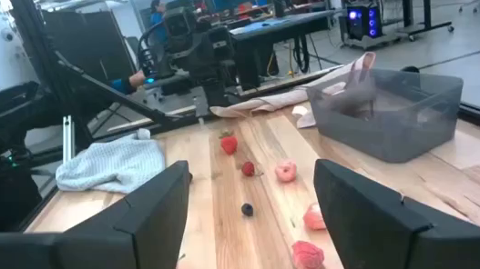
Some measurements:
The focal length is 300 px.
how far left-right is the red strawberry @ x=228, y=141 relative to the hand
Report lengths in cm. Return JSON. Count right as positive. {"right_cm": -0.5}
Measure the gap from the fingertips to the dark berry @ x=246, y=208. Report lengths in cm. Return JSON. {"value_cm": 28.4}
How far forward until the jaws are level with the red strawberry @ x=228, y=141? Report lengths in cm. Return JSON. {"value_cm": 40.9}
